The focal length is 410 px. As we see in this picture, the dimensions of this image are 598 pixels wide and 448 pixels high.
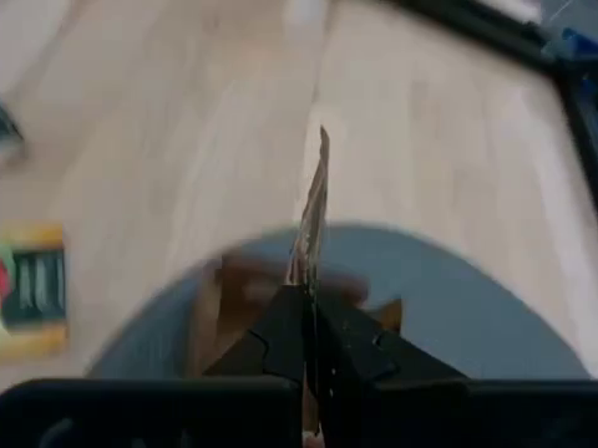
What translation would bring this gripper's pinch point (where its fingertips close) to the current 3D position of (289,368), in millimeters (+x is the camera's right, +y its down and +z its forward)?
(-3, 3, -47)

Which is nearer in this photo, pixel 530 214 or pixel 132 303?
pixel 132 303

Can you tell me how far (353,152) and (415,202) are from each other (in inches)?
2.40

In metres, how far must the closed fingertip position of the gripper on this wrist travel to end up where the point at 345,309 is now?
0.023

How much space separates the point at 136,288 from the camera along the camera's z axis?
8.16 inches

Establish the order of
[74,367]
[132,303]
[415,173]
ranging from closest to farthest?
[74,367] → [132,303] → [415,173]

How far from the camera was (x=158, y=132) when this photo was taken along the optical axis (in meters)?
0.260

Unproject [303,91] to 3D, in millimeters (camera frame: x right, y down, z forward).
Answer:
(3, -108, 333)

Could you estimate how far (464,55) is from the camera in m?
0.462

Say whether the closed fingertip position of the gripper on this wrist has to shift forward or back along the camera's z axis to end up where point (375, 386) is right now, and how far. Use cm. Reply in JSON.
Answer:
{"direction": "back", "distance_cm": 5.1}

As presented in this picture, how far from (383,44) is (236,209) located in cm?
26.2

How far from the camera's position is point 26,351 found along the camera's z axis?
0.571 ft

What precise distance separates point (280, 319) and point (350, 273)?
0.606 ft

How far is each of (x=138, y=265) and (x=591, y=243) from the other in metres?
0.380

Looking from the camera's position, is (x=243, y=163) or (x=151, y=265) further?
(x=243, y=163)

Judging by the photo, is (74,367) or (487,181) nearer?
(74,367)

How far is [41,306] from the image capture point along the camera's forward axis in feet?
0.604

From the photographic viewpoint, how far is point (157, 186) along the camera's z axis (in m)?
0.241

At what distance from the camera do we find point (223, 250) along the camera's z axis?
23.8 cm

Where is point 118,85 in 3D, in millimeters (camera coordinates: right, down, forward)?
(-122, -94, 266)

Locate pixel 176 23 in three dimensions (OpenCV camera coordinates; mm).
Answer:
(-98, -160, 316)

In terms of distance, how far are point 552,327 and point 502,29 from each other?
1.182 ft

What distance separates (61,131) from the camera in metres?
0.233

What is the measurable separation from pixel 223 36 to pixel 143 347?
253 mm

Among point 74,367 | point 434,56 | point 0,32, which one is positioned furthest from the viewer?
point 434,56

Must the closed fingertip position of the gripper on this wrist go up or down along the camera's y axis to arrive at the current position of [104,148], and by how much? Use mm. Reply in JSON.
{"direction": "up", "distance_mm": 65}

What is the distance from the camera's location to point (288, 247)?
0.837ft
